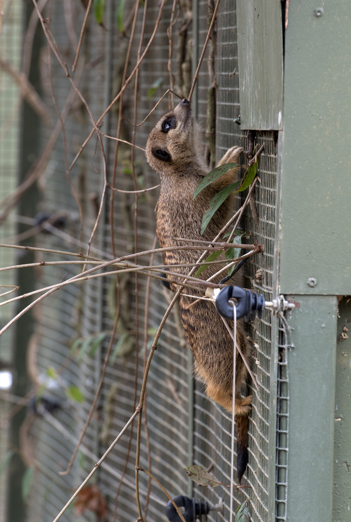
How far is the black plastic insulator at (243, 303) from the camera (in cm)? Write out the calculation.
Endpoints: (215, 303), (265, 303)
Real size ≈ 4.6 cm
Size in pixels = 265 - 215 = 50 px
Focal length ≈ 5540 px
Distance = focal length · real size / size in pixels = 5540 · 4.6 / 50 = 509.7 cm
